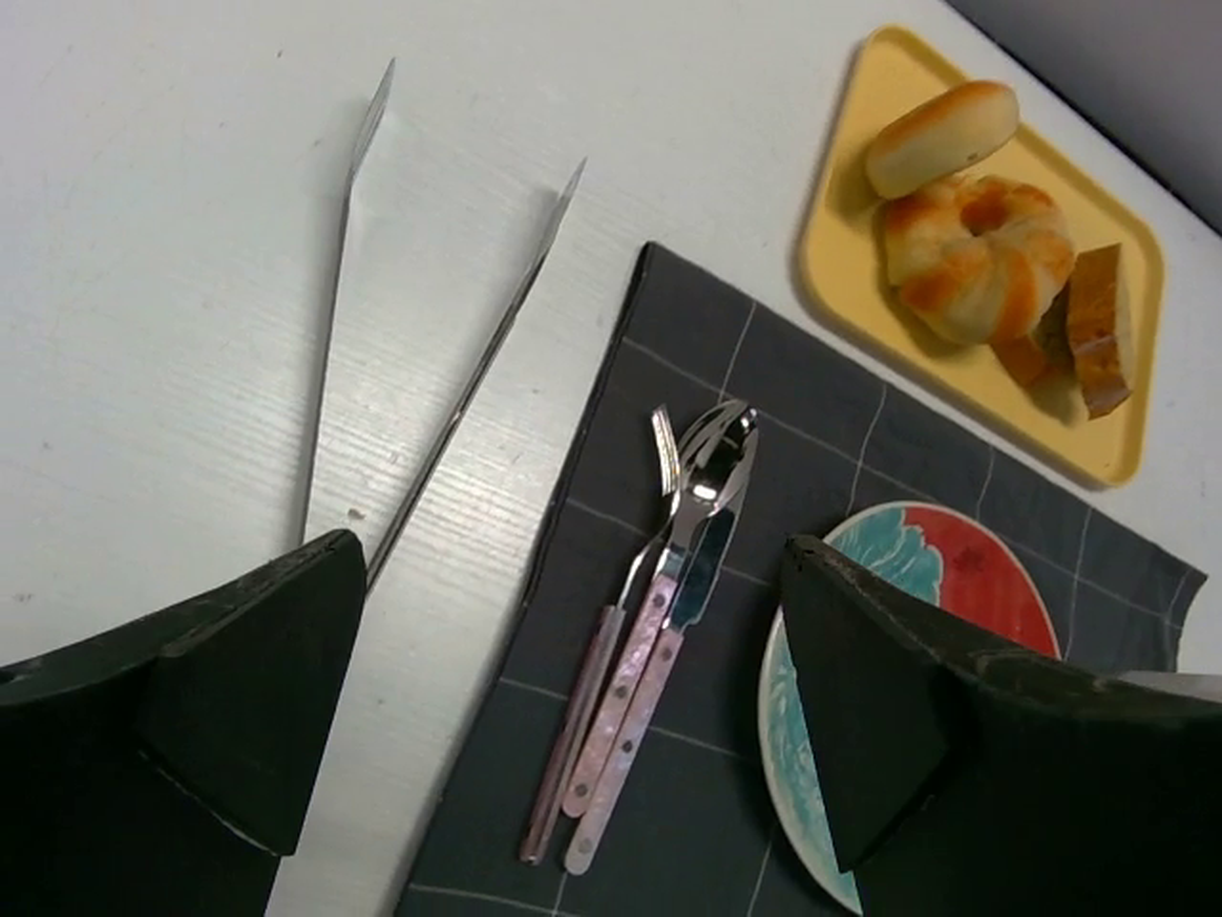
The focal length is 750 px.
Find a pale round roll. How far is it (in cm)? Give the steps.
Position in the image: (961, 125)
Opposite edges: (925, 104), (958, 169)
Span in pixels = sqrt((958 - 925)^2 + (169 - 104)^2) = 73 px
True span: about 4.0 cm
Distance = focal length * true span / span in pixels = 750 * 4.0 / 73 = 41.1 cm
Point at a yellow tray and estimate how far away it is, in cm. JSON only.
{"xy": [902, 71], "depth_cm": 49.7}
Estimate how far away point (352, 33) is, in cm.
35.0
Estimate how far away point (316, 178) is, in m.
0.33
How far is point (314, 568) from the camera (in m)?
0.12
